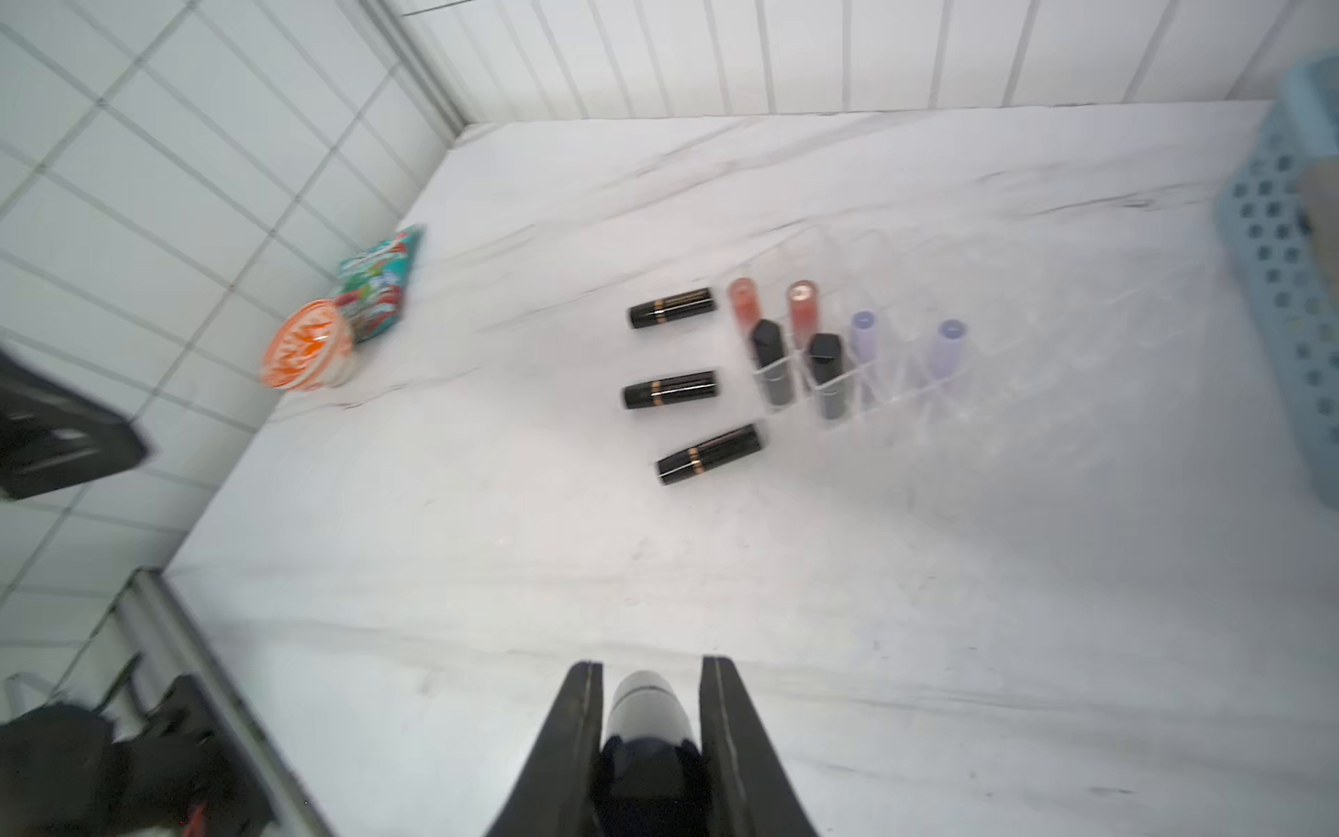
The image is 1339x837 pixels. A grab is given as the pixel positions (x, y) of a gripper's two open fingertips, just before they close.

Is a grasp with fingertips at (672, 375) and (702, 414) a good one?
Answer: Yes

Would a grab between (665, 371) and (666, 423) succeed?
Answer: Yes

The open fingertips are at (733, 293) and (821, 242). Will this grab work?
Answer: No

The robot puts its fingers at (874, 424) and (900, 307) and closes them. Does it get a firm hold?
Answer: No

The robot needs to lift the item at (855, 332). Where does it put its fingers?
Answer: [[732, 351], [827, 300]]

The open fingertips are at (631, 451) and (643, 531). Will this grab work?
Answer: No

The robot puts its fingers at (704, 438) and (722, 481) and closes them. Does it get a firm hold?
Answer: Yes

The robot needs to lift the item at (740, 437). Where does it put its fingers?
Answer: [[702, 435], [718, 484]]

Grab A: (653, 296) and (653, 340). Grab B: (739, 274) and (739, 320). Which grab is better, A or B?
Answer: A

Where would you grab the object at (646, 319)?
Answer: [[665, 293], [668, 338]]

